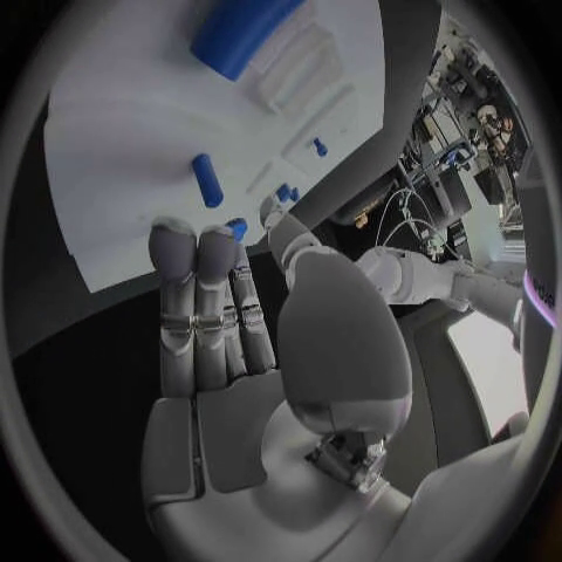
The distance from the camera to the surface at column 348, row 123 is 17 cm.
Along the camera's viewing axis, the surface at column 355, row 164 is 32 cm out.
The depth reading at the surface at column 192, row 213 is 17 cm.
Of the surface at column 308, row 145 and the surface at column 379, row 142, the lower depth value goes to the surface at column 308, row 145.
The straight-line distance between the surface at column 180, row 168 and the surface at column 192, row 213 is 7 cm.
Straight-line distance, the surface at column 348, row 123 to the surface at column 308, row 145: 7 cm.
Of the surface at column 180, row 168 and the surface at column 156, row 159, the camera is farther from the surface at column 180, row 168.
